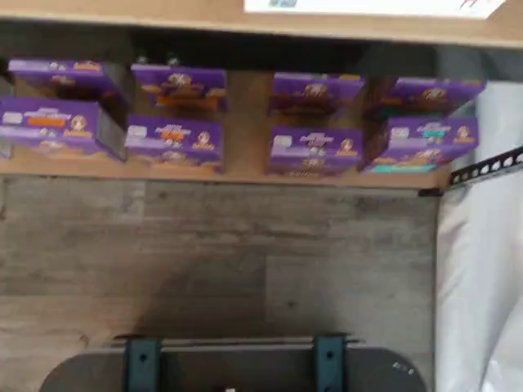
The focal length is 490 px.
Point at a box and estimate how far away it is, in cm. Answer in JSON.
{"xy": [302, 151], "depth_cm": 73.9}
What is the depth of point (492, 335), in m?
0.97
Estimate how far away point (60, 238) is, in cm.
97.8
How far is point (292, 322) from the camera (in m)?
0.99
